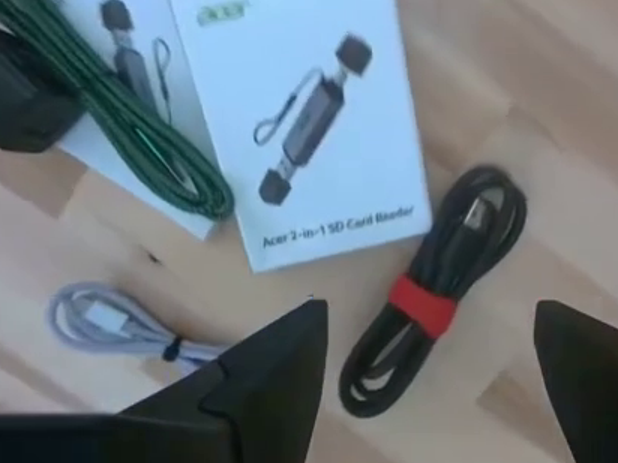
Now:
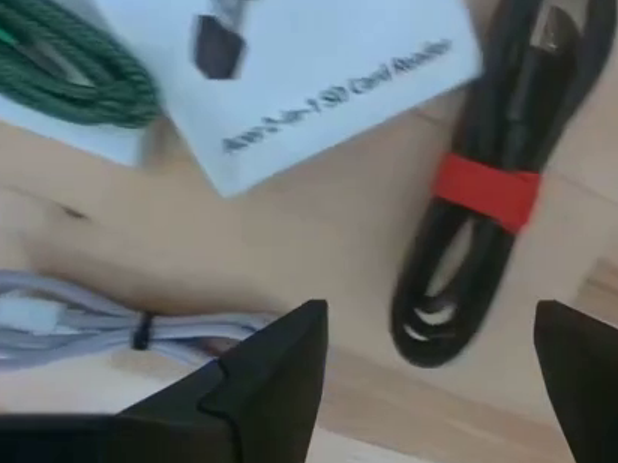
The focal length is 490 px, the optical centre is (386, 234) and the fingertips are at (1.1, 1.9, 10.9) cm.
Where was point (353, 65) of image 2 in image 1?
[351, 211]
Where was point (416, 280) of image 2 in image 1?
[365, 355]
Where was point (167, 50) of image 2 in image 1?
[246, 183]
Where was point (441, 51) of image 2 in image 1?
[407, 213]
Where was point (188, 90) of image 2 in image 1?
[251, 207]
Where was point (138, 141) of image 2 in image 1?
[211, 227]
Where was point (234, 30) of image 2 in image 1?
[287, 180]
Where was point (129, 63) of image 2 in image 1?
[222, 184]
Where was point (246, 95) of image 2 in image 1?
[285, 215]
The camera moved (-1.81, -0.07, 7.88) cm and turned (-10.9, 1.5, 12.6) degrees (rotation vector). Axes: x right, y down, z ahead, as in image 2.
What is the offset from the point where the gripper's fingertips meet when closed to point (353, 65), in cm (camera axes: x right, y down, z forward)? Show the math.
Match in image 1: (351, 211)
Lens distortion: small
Without the rotation = (351, 211) rotated by (10.9, -1.5, -12.6) degrees = (322, 126)
Disparity in y = 126 - 65 = 61 px
Pixels from centre = 126 - 234 = -108 px
Depth = (focal length * move down - pixels from centre * move ahead) / disparity = (490 * (-0.07) - (-108) * 7.88) / 61 = (-34.3 - (-851.04)) / 61 = 816.74 / 61 = 13.4 cm
Right of the camera = (x - centre x) * depth / focal length = (353 - 386) * 13.4 / 490 = -0.9 cm
Down from the camera = (y - centre y) * depth / focal length = (65 - 234) * 13.4 / 490 = -4.6 cm
Offset = (right, down, depth) - fingertips = (-0.9, -4.6, 13.4) - (1.1, 1.9, 10.9) = (-2.0, -6.5, 2.5) cm
Between the fingers? no
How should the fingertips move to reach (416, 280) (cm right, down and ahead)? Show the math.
Match in image 1: (365, 355)
Lens distortion: small
Without the rotation = (365, 355) rotated by (10.9, -1.5, -12.6) degrees = (369, 263)
Disparity in x = 369 - 416 = -47 px
Pixels from centre = 369 - 386 = -17 px
Depth = (focal length * move right - pixels from centre * move ahead) / disparity = (490 * (-1.81) - (-17) * 7.88) / (-47) = (-886.9 - (-133.96)) / (-47) = -752.94 / (-47) = 16.0 cm
Right of the camera = (x - centre x) * depth / focal length = (416 - 386) * 16.0 / 490 = 1.0 cm
Down from the camera = (y - centre y) * depth / focal length = (280 - 234) * 16.0 / 490 = 1.5 cm
Offset = (right, down, depth) - fingertips = (1.0, 1.5, 16.0) - (1.1, 1.9, 10.9) = (-0.1, -0.4, 5.1) cm
Between the fingers? no
